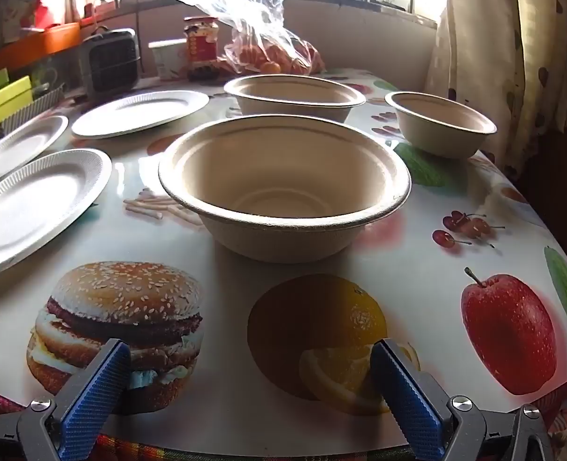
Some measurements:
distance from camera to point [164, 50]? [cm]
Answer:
46.7
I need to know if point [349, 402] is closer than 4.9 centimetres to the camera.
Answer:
no
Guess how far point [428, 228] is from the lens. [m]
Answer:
0.185
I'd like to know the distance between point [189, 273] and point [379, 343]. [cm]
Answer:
9.7
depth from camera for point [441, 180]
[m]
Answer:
0.243
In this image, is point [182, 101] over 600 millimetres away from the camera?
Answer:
no
